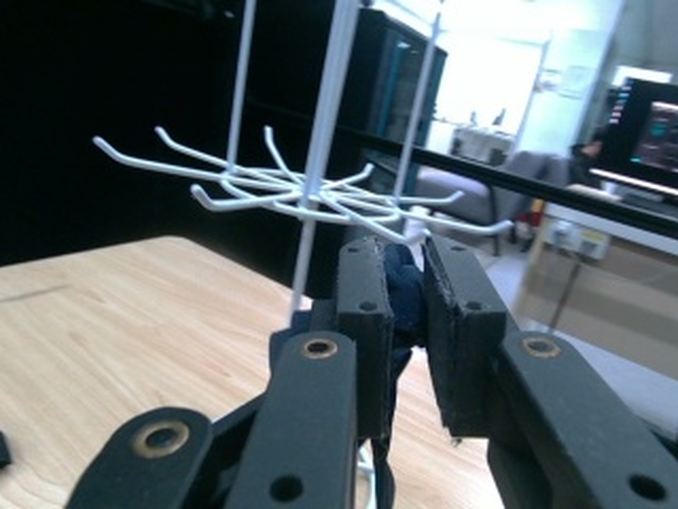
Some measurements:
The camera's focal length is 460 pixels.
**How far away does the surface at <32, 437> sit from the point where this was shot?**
The depth is 32.0 centimeters.

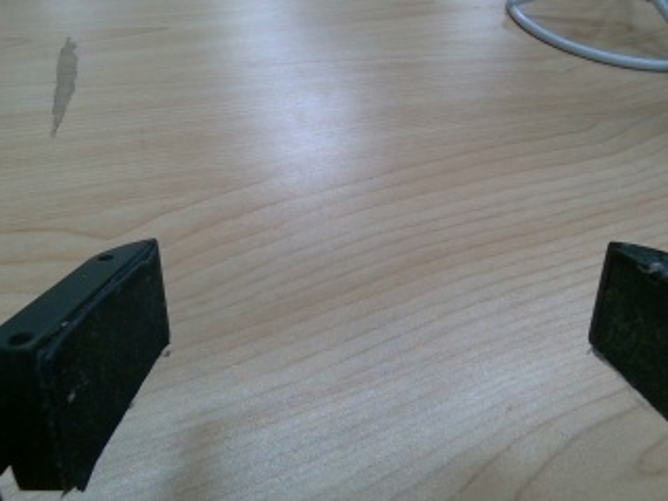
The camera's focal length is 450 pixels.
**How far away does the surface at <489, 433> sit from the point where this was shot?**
The depth is 11.7 centimeters.

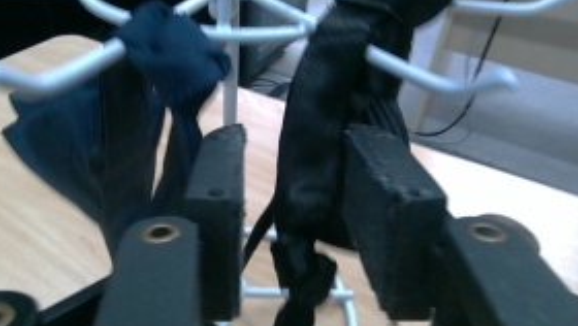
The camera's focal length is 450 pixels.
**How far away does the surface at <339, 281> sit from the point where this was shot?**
The depth is 29.9 centimeters.

